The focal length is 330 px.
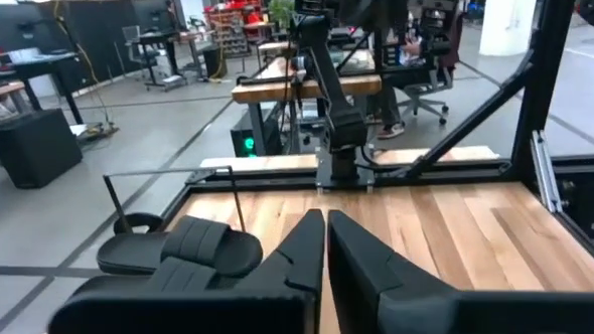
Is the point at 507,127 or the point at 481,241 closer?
the point at 481,241

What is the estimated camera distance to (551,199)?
0.584 meters

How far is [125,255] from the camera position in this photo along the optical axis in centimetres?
48.0

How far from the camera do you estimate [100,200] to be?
256.8 centimetres

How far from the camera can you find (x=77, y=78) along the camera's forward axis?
3740 millimetres

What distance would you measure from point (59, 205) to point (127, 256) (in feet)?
8.656

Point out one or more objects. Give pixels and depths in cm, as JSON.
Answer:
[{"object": "black slides", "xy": [177, 252], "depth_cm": 43.4}]

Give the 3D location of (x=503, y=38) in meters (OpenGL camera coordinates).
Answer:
(3.078, 1.909, -4.787)

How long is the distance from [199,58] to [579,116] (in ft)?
17.555

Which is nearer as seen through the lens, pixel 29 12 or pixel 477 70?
pixel 29 12

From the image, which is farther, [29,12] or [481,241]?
[29,12]

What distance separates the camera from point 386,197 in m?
0.681

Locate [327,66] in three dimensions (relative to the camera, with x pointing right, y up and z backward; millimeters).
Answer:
(61, 197, -644)

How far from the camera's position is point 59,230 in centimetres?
225.1

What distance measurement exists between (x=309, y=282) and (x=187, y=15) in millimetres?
6382

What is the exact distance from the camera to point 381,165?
2.452ft

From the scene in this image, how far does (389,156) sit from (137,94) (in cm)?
559.9

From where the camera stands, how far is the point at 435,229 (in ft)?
1.876
